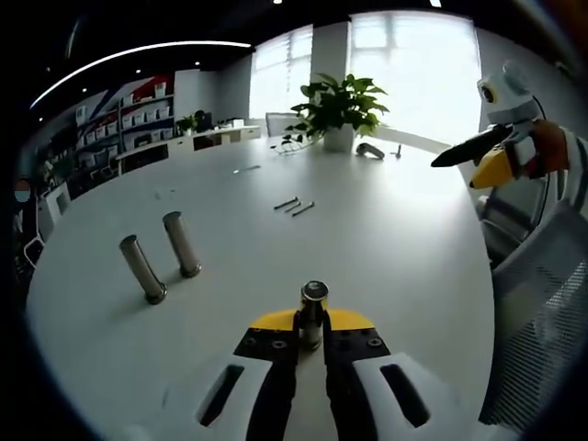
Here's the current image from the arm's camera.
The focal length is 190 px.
Looking through the camera, the point at (192, 131) is about 257.1cm away.
Between the point at (336, 219) and the point at (223, 134), the one that comes first in depth is the point at (336, 219).
The offset in depth of the point at (391, 171) relative to the point at (205, 292) is 41.7cm.
